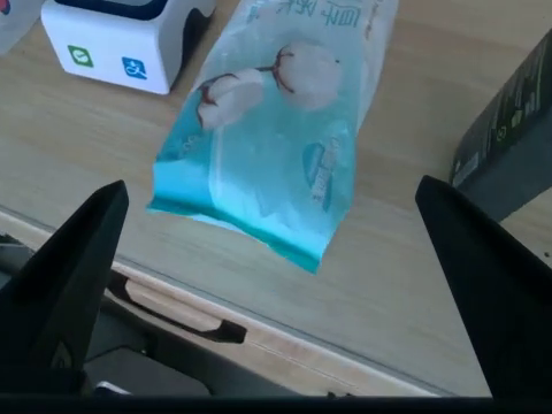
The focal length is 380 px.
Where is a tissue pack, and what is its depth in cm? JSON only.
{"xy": [271, 127], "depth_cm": 19.7}
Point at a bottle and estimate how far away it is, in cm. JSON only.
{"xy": [536, 127], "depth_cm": 16.9}
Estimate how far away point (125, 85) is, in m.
0.313
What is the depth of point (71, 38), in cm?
27.1
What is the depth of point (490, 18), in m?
0.339
